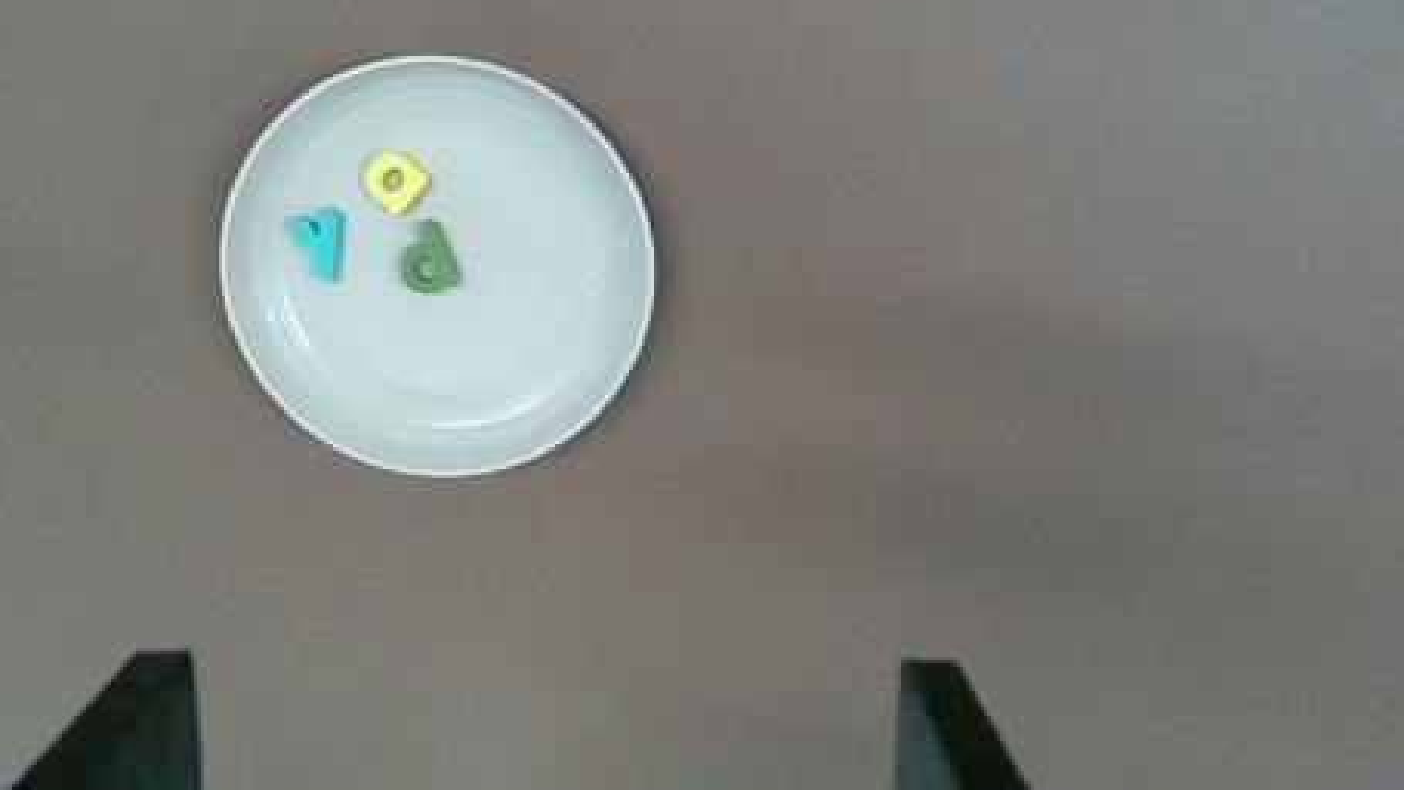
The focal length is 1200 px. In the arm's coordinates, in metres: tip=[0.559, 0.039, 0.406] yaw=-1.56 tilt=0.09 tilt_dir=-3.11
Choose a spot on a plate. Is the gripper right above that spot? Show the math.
Plate: at (448, 353)
Where the gripper would land: (603, 207)
Offset right in the picture ≈ -0.076 m
Offset up in the picture ≈ -0.072 m
Picture right, in the arm's axes = (cos(yaw), sin(yaw)) = (cos(-1.56), sin(-1.56)) = (0.011, -1.000)
Picture up, in the arm's axes = (-sin(yaw), cos(yaw)) = (1.000, 0.011)
Move = offset right * picture right + offset up * picture up = -0.076 * (0.011, -1.000) + (-0.072) * (1.000, 0.011) = (-0.073, 0.075) m
Target = tip + move = (0.559, 0.039) + (-0.073, 0.075) = (0.486, 0.114) m
Length of the move = sqrt((-0.073)^2 + 0.075^2) = 0.105 m
Lined up (within 0.02 m)? 0.105 >= 0.02, so no
